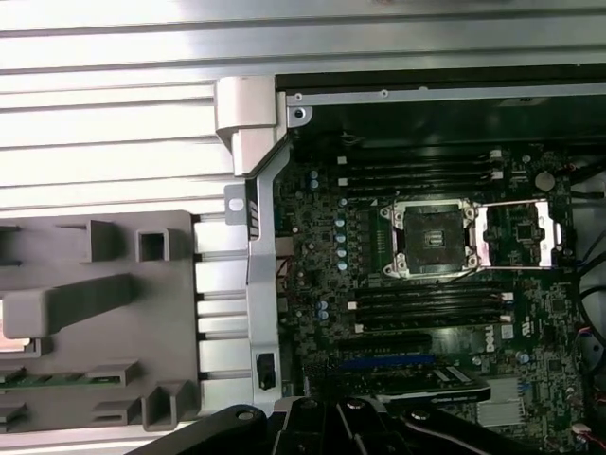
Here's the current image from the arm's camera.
**Would the point at (274,72) be more than 60 cm from the camera in this shot? Write 1 for yes and 0 for no.**
0

**Could you check if the point at (448,117) is closer to the camera than 12 cm? Write 1 for yes and 0 for no.**
0

**What's the distance to the point at (320,268) from the camera position?**
Roughly 36.2 cm

